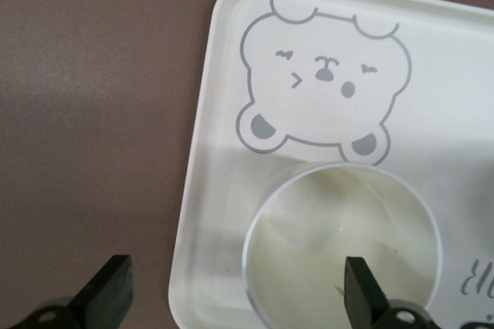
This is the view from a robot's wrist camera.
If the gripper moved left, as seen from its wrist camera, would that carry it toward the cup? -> no
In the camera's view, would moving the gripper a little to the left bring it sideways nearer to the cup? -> no
